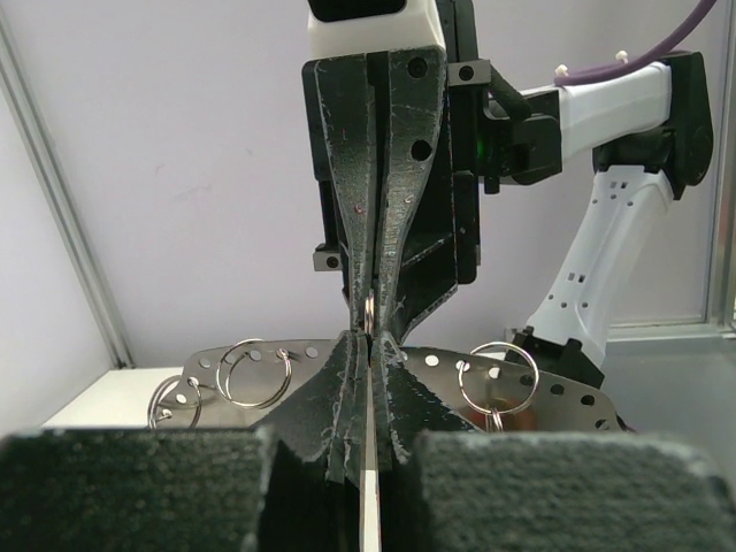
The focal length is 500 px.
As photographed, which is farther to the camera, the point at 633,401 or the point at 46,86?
the point at 46,86

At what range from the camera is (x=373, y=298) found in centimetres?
16.3

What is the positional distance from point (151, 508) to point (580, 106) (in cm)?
40.6

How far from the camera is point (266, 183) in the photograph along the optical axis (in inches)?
30.77

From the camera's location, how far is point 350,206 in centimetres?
18.2

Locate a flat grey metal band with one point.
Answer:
(554, 397)

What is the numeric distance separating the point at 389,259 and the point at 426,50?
0.279 ft

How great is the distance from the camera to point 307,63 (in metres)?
0.204

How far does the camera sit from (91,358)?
2.973ft

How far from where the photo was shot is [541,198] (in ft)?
2.313

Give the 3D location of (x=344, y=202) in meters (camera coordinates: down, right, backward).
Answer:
(-0.027, -0.009, -0.184)

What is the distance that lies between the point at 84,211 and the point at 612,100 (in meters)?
0.839

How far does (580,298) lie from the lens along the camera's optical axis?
447 mm

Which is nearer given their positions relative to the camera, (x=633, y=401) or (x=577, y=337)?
(x=577, y=337)

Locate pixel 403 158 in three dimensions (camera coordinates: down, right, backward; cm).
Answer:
(-4.4, 1.3, -18.6)

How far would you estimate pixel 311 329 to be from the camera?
0.867 m

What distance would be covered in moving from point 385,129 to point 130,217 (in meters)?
0.781

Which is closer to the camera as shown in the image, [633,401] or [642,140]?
[642,140]
